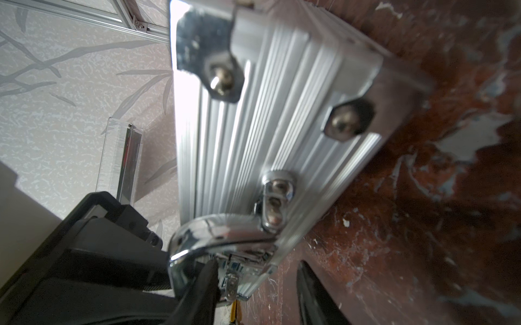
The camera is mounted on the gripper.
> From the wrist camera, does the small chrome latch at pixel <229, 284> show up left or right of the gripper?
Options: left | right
left
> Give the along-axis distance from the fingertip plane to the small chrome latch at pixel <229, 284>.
0.5 cm
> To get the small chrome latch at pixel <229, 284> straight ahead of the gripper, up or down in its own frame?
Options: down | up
down
